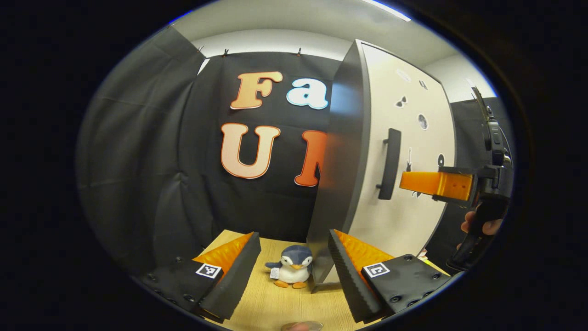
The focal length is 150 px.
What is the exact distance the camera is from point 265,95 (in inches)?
28.33

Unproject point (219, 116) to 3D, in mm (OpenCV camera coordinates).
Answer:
(-419, -327, 716)

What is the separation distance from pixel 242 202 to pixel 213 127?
0.51m

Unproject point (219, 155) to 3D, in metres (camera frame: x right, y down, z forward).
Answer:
(-0.397, -0.071, 0.725)

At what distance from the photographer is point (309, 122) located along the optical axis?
722 millimetres

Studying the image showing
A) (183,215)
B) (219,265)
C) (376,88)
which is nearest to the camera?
(219,265)

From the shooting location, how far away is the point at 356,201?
0.26 metres

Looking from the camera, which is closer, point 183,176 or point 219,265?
point 219,265

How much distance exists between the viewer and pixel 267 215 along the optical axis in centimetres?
73.1

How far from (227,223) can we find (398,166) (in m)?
0.87

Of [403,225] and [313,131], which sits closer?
[403,225]

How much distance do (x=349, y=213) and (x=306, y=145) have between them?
0.50 meters

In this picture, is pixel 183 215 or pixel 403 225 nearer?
pixel 403 225

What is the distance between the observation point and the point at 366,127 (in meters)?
0.25

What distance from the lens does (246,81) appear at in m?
0.71

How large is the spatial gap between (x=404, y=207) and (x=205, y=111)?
1007 millimetres

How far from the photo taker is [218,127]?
28.35 inches

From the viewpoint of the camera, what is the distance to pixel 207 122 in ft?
2.33

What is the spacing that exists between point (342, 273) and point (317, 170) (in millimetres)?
627

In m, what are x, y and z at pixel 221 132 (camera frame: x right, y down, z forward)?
(-0.394, -0.218, 0.718)

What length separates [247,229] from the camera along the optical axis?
2.447ft

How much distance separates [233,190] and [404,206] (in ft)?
2.44

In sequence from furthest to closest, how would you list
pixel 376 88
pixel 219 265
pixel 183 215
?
pixel 183 215 → pixel 376 88 → pixel 219 265
